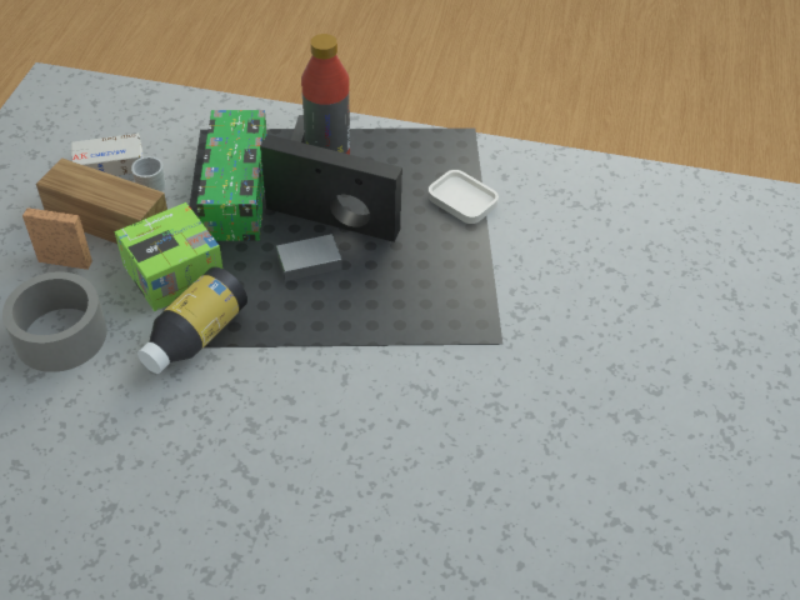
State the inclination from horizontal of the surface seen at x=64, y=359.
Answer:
90°.
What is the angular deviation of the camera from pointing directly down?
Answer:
41°.
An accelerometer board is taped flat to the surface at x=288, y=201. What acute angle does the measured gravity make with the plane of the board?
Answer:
0°.
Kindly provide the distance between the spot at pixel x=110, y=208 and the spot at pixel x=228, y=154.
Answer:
149 mm.
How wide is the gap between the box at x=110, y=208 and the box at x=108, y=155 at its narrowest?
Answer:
20 mm.
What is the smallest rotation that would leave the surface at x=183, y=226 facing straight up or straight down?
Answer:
0°.
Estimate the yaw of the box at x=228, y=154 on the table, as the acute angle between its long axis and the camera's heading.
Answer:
3°.
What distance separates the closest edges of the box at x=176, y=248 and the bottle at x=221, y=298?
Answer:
8 mm.
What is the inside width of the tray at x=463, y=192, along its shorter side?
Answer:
49 mm.
